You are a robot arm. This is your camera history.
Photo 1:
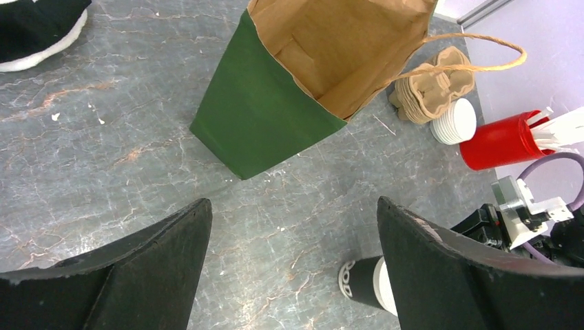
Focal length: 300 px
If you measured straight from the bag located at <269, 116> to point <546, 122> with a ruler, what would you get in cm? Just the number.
65.6
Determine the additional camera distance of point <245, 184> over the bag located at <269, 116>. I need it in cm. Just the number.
18.6
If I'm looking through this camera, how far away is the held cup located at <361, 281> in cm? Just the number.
42.9
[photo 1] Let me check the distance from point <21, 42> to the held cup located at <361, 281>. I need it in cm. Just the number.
49.9
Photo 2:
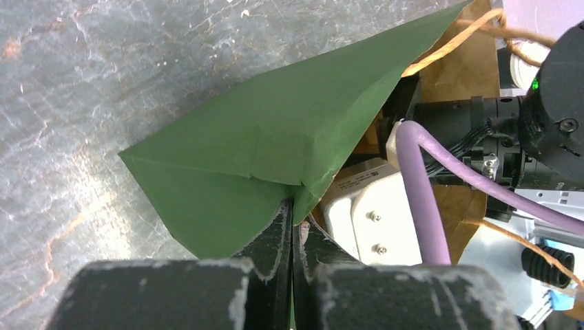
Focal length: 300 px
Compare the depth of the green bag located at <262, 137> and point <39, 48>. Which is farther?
point <39, 48>
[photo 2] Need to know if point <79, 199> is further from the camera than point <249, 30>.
No
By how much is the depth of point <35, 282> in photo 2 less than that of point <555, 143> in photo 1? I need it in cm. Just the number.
28.2
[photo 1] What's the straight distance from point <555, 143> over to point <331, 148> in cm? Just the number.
45.9
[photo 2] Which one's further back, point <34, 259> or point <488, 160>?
point <34, 259>
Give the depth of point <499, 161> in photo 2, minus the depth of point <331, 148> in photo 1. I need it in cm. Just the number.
-37.2
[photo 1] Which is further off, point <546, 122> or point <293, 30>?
point <546, 122>
